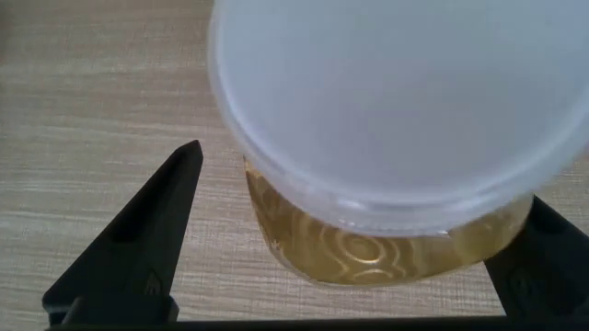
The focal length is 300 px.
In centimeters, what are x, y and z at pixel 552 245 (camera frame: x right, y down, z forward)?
(6.2, 2.0, 7.1)

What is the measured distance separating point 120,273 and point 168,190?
0.03m

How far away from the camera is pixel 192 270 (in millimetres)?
197

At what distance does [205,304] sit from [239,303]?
2.2 centimetres

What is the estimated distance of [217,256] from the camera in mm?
198

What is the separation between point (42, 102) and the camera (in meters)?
0.25

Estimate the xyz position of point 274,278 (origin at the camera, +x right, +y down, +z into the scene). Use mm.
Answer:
(-11, 72, 190)

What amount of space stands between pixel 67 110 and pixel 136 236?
23.1cm

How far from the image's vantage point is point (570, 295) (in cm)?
6.4

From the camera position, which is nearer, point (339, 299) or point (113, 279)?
point (113, 279)

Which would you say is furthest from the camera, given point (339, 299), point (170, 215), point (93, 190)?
point (93, 190)

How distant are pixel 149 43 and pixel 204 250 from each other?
0.18 metres

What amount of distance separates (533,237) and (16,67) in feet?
1.23

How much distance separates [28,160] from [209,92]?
0.505ft

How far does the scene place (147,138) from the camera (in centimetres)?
22.9

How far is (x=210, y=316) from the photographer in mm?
187

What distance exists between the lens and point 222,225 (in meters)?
0.20

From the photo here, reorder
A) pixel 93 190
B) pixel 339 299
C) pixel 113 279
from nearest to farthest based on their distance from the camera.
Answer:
pixel 113 279
pixel 339 299
pixel 93 190

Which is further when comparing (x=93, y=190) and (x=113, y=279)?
(x=93, y=190)

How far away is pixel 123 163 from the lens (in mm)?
226

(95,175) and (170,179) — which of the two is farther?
(95,175)

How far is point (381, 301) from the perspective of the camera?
17.9cm

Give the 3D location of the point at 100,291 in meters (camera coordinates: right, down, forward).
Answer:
(-0.042, 0.028, 0.064)
